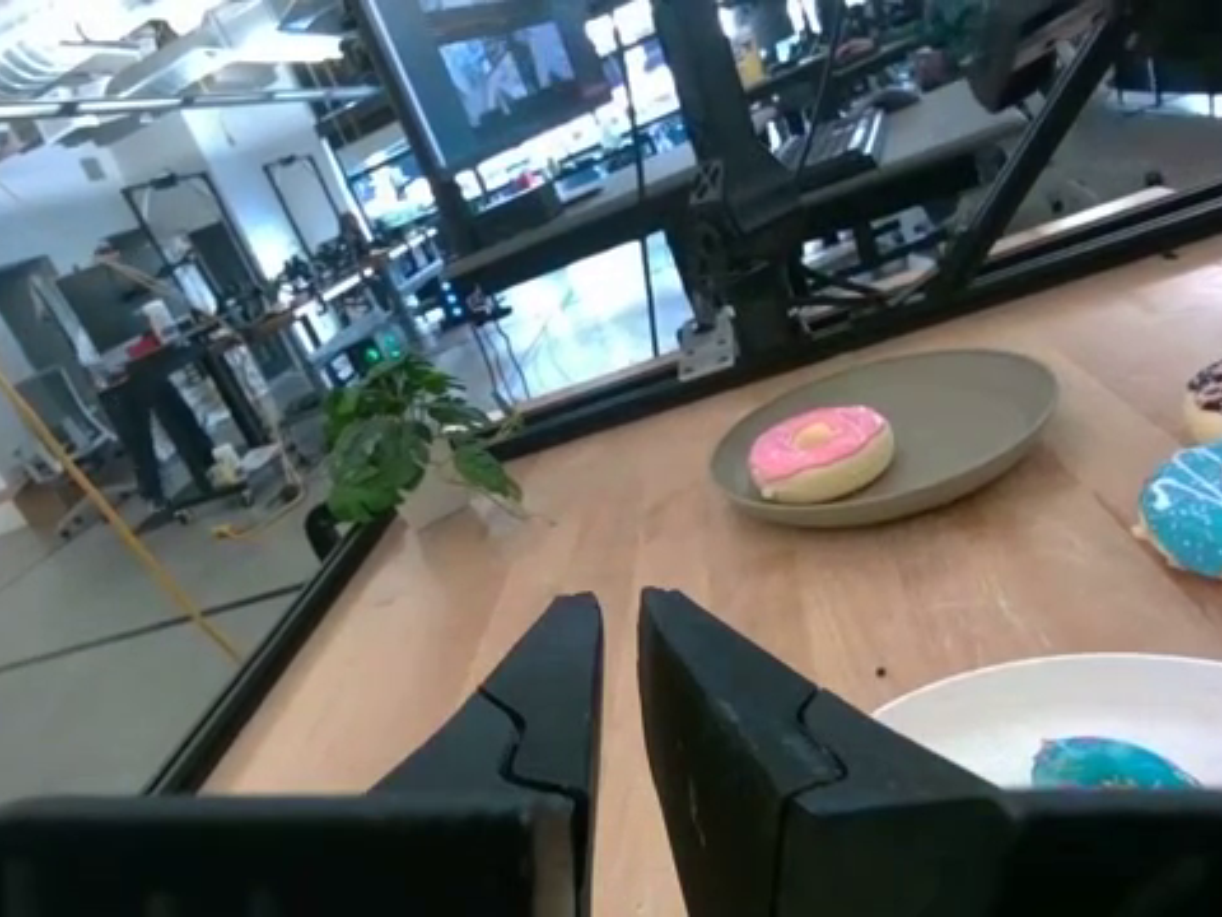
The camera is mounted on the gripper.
Looking at this image, is the leafy plant placed to the right or the left of the pink donut?
Answer: Left.
In the picture, would the leafy plant be moved right or left to get to the grey plate at [966, 403]?
Answer: Right.
Is the pink donut narrow enough to fit between gripper fingers that open to 10 centimeters?
Answer: Yep.
